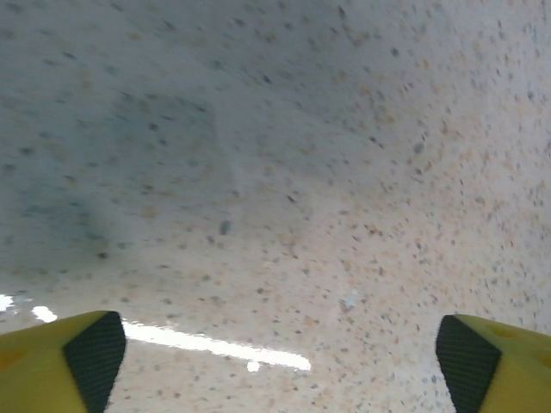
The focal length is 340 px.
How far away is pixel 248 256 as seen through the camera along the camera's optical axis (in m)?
0.126

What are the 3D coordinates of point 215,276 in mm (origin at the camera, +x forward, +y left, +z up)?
(124, 22, -26)

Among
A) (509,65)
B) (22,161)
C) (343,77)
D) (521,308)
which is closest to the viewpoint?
(22,161)

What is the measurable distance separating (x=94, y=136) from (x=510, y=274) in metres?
0.197

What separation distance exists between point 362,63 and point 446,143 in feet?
0.169

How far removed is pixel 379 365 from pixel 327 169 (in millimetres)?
97

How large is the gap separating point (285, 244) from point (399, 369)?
9.1cm

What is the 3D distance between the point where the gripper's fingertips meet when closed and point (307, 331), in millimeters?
52

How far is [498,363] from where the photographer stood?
0.224ft

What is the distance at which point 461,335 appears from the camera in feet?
0.267

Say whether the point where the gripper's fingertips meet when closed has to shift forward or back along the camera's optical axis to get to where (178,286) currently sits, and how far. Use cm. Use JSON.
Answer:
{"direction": "forward", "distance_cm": 2.7}

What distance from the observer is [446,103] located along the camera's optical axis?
0.138 metres

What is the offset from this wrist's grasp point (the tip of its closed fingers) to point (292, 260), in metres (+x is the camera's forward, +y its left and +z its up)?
(0.038, -0.005, 0.013)

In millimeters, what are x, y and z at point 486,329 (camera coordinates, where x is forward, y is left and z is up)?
(77, -49, -29)

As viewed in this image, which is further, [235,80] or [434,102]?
[434,102]

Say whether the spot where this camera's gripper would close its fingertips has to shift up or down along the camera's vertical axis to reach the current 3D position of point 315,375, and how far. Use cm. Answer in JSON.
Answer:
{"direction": "down", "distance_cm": 4.0}

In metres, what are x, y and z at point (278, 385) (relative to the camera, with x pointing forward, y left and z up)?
(0.142, -0.001, -0.076)

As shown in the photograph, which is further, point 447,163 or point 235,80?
point 447,163

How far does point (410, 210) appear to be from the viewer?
143 millimetres

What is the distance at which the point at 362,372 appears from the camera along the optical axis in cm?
15.4

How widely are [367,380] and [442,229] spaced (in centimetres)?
7.9

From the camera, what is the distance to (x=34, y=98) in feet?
0.316

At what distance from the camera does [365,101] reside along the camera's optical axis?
0.127 m

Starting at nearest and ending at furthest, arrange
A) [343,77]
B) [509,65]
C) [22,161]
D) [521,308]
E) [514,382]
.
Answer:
[514,382]
[22,161]
[343,77]
[509,65]
[521,308]

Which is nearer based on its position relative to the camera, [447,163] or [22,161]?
[22,161]

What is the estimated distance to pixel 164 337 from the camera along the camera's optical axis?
0.402 feet

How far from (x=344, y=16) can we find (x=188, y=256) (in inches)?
4.01
